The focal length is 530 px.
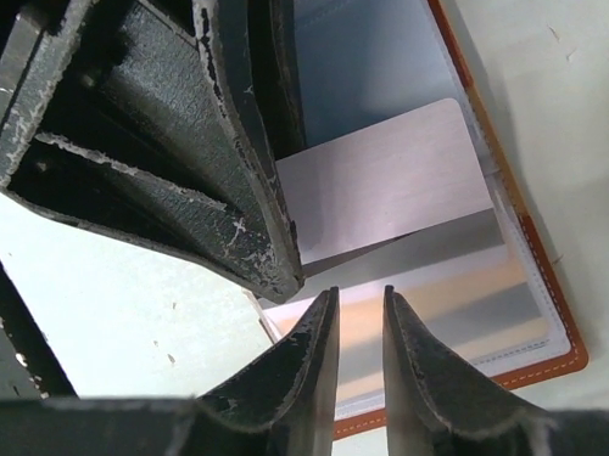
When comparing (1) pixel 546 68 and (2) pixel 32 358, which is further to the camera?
(2) pixel 32 358

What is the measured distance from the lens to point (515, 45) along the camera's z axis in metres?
0.149

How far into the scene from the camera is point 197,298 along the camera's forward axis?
0.210 metres

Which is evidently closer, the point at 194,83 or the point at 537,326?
the point at 194,83

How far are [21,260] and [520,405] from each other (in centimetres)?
21.7

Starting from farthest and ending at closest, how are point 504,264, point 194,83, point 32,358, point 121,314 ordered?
point 32,358 > point 121,314 > point 504,264 > point 194,83

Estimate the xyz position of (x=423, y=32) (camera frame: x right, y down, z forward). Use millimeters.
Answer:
(34, -56, 148)

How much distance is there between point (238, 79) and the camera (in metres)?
0.114

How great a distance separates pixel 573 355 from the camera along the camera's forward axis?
6.45 inches

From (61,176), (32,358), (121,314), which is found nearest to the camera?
(61,176)

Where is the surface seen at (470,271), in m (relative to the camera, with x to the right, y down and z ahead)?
(0.052, 0.014, 0.159)

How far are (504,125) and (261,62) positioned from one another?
0.075 meters

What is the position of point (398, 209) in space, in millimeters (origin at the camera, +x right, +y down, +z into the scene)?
(29, -5, 156)

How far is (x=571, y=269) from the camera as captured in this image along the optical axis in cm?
16.2

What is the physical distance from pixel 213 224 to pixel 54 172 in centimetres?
3.9

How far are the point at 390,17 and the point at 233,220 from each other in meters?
0.073

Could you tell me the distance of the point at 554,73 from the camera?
147 millimetres

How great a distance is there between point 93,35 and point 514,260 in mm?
125

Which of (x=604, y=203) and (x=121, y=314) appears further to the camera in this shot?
(x=121, y=314)

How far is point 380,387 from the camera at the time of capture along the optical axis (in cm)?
18.2

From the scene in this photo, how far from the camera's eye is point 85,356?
23.6 cm

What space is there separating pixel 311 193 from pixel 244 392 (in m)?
0.092

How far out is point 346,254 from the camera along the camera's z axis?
0.545 feet
